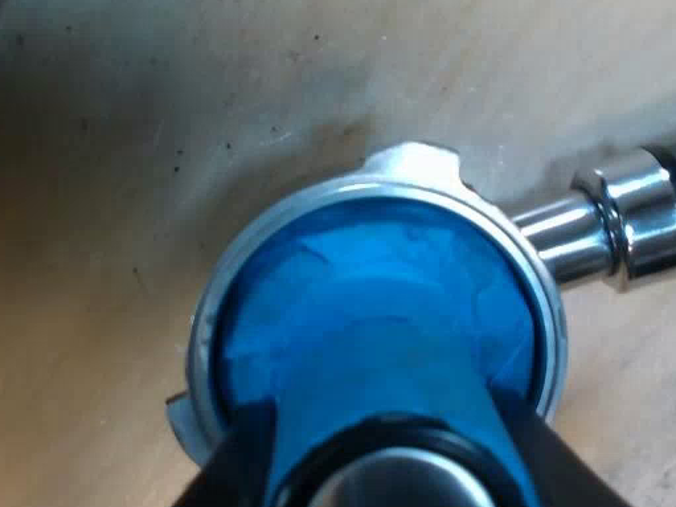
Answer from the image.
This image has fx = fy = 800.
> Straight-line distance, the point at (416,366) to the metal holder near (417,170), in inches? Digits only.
2.0
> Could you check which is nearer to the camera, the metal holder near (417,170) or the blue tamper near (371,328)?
blue tamper
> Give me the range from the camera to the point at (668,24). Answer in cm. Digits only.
16.5
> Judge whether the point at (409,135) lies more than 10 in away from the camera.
no
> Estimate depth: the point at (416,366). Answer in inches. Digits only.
3.5
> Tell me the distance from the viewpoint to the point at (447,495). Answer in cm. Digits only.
7.3
